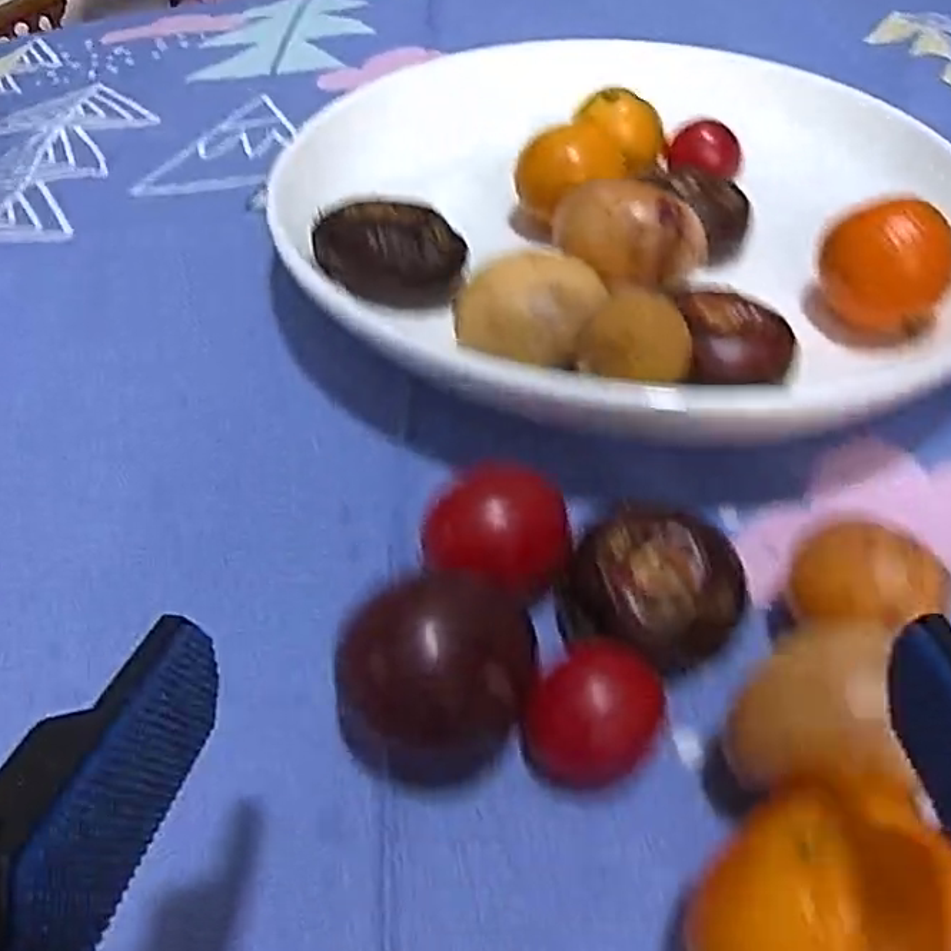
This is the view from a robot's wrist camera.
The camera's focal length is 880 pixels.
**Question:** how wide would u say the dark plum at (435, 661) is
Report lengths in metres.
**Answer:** Roughly 0.037 metres.

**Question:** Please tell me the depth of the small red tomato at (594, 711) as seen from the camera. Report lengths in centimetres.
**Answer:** Roughly 15.4 centimetres.

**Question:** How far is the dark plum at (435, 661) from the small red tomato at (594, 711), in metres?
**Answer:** Roughly 0.031 metres.

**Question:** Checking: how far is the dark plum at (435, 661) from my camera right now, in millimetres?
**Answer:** Roughly 150 millimetres.

